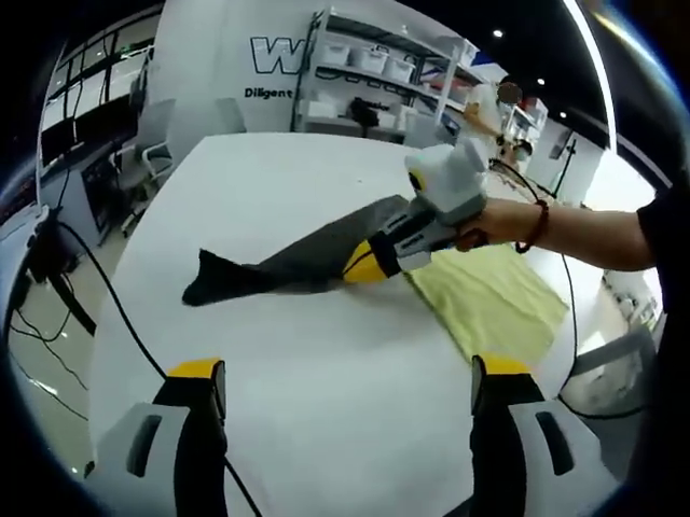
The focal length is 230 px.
**Question:** How much more distant than the surface at column 259, row 327 is the surface at column 332, row 273?
A: 76mm
B: 51mm
**Answer:** A

**Question:** What's the depth of the surface at column 232, row 298 in this frame?
A: 224mm
B: 87mm
C: 139mm
**Answer:** A

**Question:** More than 400mm between the camera and the surface at column 329, row 407?
A: No
B: Yes
**Answer:** A

**Question:** Out of the surface at column 217, row 218 and the surface at column 328, row 406, which one is the farther away?
A: the surface at column 217, row 218
B: the surface at column 328, row 406
**Answer:** A

